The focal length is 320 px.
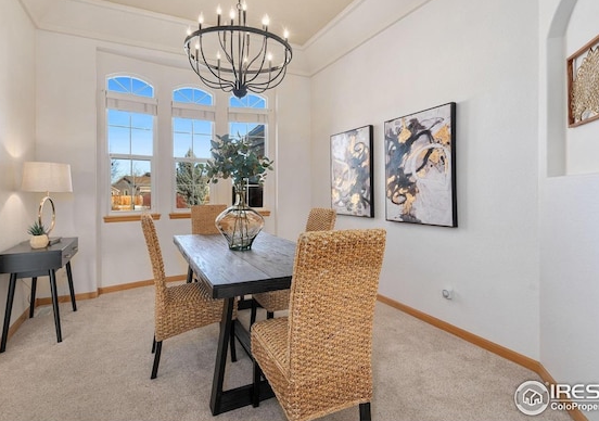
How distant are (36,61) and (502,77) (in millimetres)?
4515

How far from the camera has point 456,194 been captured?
8.88 feet

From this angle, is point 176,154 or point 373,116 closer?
point 373,116

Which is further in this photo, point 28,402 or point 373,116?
point 373,116

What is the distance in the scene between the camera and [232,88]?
2.40 m

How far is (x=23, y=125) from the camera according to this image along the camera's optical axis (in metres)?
3.08

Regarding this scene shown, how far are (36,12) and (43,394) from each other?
3.55 m

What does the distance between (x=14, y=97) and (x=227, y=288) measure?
9.70ft

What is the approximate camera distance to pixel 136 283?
4.11m

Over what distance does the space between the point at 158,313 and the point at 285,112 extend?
3624mm

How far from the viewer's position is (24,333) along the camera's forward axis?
2.80 metres

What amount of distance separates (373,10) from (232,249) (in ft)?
9.73

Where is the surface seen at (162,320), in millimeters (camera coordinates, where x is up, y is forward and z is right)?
(-693, 2024, -866)

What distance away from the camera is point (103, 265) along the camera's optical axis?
3.92 metres

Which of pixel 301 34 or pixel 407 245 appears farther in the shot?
pixel 301 34

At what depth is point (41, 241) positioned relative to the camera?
281 centimetres

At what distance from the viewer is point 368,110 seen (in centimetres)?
375

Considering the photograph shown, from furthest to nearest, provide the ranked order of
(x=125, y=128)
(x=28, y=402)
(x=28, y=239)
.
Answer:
(x=125, y=128) > (x=28, y=239) > (x=28, y=402)

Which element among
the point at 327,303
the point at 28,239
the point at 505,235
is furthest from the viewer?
the point at 28,239

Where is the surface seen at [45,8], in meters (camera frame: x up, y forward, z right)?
(2.10, 3.26, -2.63)

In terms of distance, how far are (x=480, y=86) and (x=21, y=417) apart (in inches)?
146

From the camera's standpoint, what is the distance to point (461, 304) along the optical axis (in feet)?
8.88

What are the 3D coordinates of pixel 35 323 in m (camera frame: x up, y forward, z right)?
(-1.06, 3.01, -2.47)
